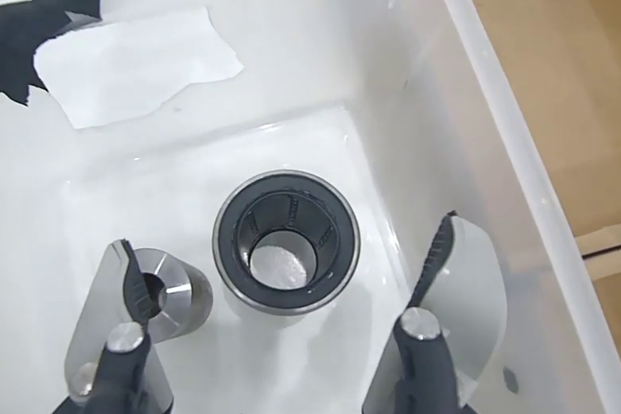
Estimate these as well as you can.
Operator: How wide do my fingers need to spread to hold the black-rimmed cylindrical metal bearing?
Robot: 0.051 m
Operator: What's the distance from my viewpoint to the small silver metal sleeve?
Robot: 0.146 m
